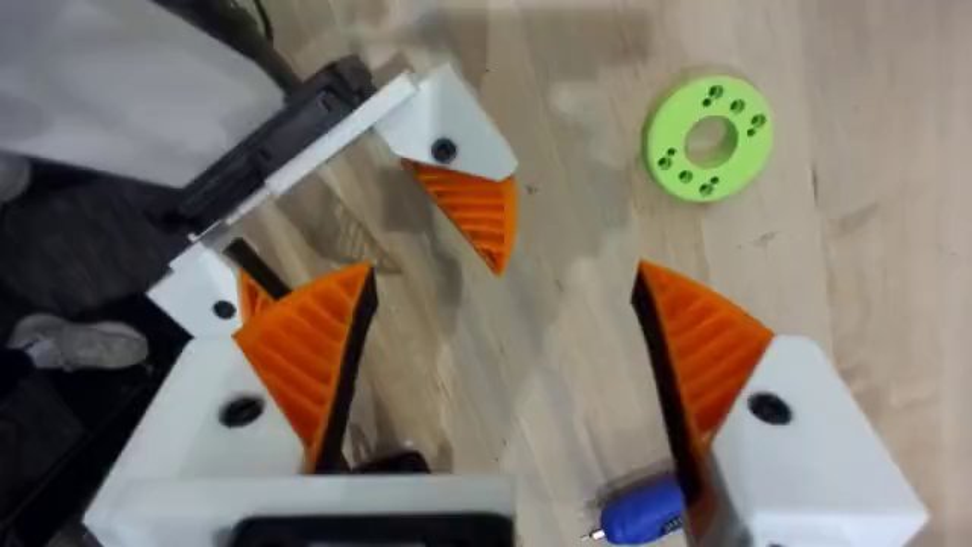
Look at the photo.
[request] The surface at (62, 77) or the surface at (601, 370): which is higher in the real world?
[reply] the surface at (62, 77)
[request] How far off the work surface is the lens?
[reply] 41.6 cm
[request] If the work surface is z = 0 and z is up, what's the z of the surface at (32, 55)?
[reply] 26.8 cm
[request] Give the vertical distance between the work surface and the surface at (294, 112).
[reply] 19.8 cm
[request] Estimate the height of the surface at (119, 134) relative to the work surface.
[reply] 23.7 cm
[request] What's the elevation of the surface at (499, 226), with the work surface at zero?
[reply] 16.8 cm
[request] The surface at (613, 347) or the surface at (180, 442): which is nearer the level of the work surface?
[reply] the surface at (613, 347)
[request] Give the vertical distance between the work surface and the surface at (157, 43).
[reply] 24.5 cm
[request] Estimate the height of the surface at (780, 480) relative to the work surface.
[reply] 35.5 cm
